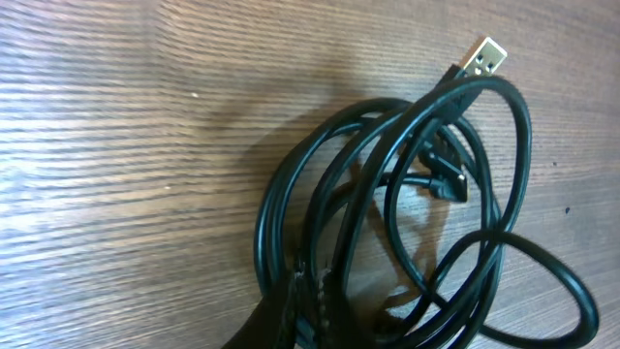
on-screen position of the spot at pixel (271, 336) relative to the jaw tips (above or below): below
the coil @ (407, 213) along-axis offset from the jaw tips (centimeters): 6.3
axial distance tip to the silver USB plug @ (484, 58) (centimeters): 6.2
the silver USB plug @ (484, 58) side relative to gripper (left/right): right
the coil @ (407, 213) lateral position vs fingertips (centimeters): 4.9 to the right
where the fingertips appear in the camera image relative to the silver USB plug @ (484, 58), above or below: below
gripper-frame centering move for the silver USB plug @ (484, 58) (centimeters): 7.1 to the right, then 5.9 up
